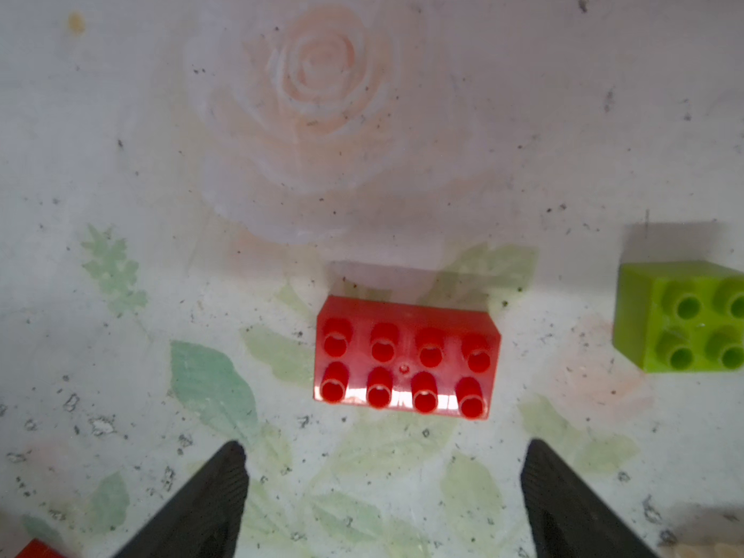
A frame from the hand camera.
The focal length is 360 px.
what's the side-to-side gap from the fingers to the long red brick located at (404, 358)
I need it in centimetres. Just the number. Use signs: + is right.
+0.6
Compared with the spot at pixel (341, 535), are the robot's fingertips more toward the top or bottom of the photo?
top
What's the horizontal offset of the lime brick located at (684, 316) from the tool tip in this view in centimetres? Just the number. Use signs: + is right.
+9.7
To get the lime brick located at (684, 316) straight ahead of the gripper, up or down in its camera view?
up
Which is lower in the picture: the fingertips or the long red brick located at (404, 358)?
the fingertips
